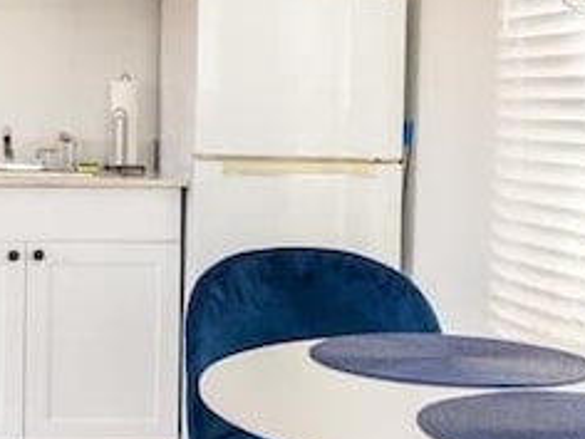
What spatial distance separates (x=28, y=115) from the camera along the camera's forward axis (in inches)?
165

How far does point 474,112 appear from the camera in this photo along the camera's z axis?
311 centimetres

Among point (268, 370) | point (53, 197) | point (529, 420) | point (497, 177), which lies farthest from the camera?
point (53, 197)

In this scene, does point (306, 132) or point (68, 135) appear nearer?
point (306, 132)

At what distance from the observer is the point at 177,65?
3767 mm

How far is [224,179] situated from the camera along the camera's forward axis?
136 inches

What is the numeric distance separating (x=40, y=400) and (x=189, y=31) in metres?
1.19

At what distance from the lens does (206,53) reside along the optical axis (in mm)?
3379

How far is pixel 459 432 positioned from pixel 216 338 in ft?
3.41

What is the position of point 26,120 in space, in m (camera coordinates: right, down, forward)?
(-0.92, -0.34, 4.18)

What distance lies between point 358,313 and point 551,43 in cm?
73

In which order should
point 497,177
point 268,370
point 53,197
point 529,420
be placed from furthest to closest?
point 53,197, point 497,177, point 268,370, point 529,420

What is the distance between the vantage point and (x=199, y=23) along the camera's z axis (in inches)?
132

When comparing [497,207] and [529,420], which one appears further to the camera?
[497,207]

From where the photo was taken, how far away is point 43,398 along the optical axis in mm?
3691

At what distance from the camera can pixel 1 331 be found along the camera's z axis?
12.0 feet

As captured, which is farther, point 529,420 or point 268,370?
point 268,370

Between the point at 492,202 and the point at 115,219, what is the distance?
120 cm

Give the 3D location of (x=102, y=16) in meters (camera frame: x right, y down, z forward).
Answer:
(-0.66, -0.70, 4.17)

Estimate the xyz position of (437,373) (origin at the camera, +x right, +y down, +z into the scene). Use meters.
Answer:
(0.21, 0.22, 1.79)

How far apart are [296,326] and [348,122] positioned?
40.3 inches

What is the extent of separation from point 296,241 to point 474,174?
0.62 metres

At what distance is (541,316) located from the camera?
108 inches
